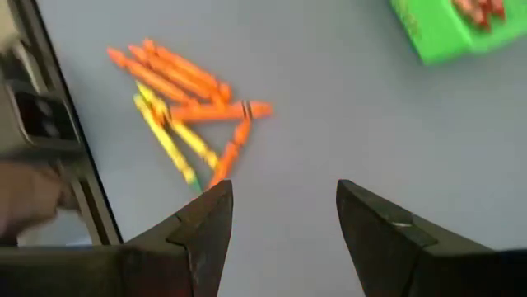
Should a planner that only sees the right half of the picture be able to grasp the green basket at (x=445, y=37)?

Yes

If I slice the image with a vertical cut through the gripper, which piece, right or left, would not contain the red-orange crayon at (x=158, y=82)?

Right

